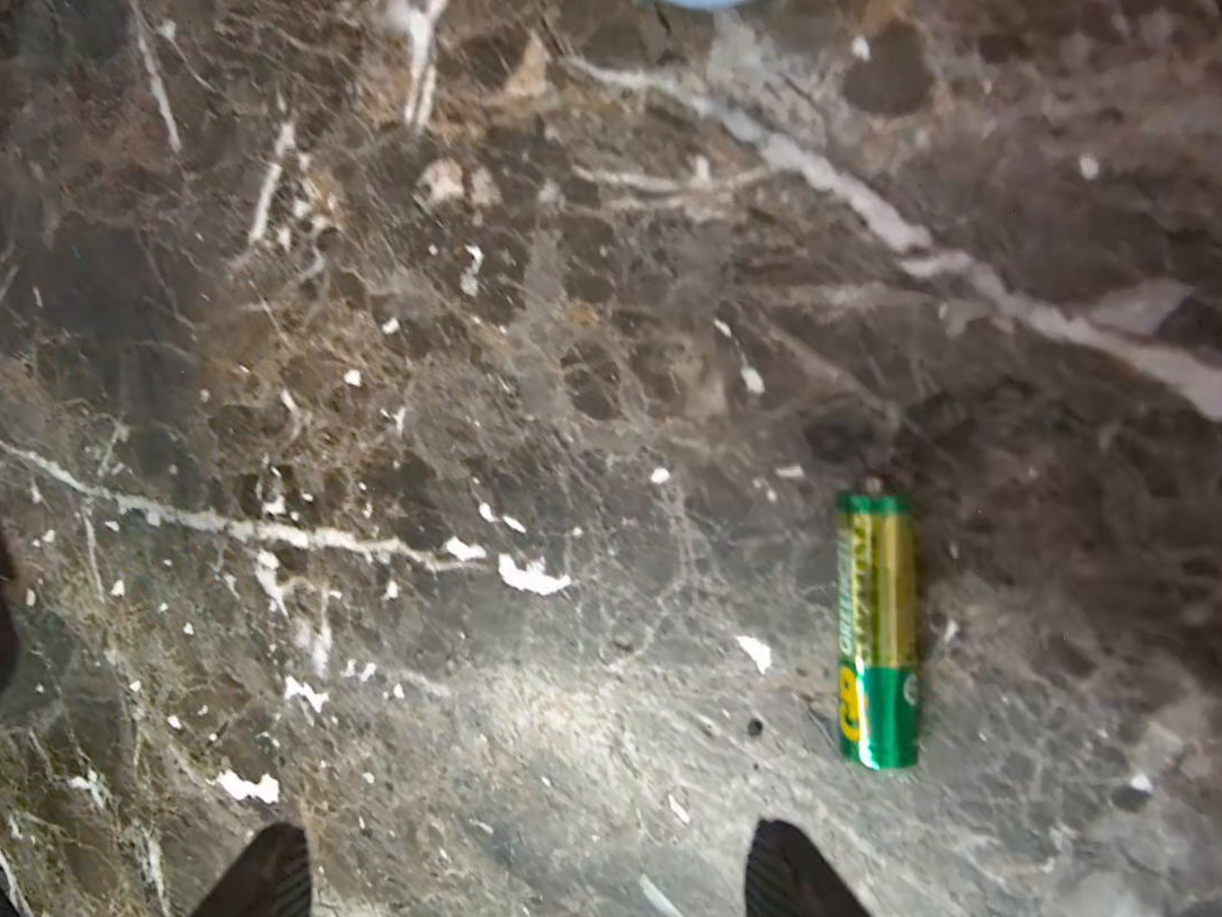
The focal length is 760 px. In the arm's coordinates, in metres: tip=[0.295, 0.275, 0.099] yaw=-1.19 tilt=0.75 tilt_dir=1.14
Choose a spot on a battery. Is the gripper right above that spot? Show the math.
Battery: pixel (876, 630)
Going straight down, the gripper lands at: (734, 692)
Error right in the image: about 0.031 m
Error up in the image: about 0.018 m
Image right, in the arm's axes = (cos(yaw), sin(yaw)) = (cos(-1.19), sin(-1.19)) = (0.372, -0.928)
Image up, in the arm's axes = (-sin(yaw), cos(yaw)) = (0.928, 0.372)
Move = error right * image right + error up * image up = 0.031 * (0.372, -0.928) + 0.018 * (0.928, 0.372) = (0.028, -0.022) m
New position = tip + move = (0.295, 0.275) + (0.028, -0.022) = (0.323, 0.253) m
Distance to move = sqrt(0.028^2 + (-0.022)^2) = 0.036 m
Lined up (within 0.02 m)? 0.036 >= 0.02, so no
